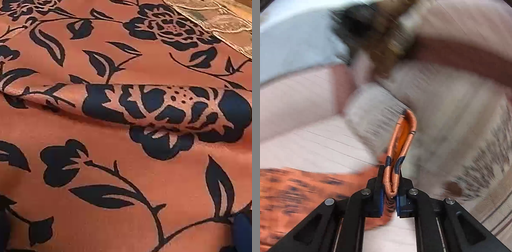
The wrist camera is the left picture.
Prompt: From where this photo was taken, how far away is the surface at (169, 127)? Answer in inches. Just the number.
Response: 5.1

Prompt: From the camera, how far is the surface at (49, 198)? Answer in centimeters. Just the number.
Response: 11.0

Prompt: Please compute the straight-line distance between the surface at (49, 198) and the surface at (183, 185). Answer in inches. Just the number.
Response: 2.4

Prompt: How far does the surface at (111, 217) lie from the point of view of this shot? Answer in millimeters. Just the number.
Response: 108

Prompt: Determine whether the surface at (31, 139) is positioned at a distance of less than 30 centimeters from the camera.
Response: Yes.

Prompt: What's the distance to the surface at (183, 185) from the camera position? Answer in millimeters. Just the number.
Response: 120

